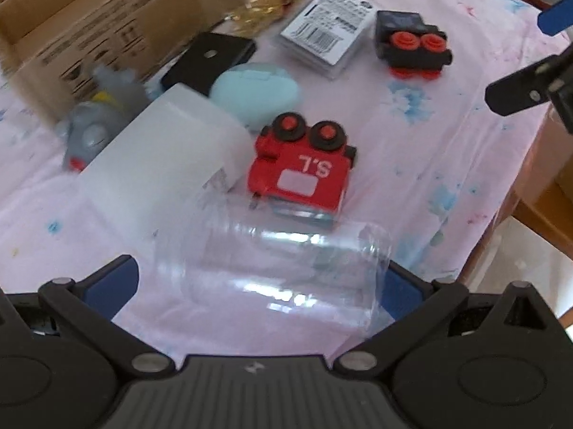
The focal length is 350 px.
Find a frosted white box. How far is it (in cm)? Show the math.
Location: (163, 160)
Endpoints: (110, 223), (226, 112)
Apparent size = sqrt((226 - 110)^2 + (223 - 112)^2) = 161 px
Physical size: about 8.0 cm
Distance = focal length * physical size / apparent size = 350 * 8.0 / 161 = 17.4 cm
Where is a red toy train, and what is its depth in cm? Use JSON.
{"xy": [300, 169], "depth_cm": 17.0}
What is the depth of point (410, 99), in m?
0.218
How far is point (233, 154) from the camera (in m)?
0.179
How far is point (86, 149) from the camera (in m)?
0.198
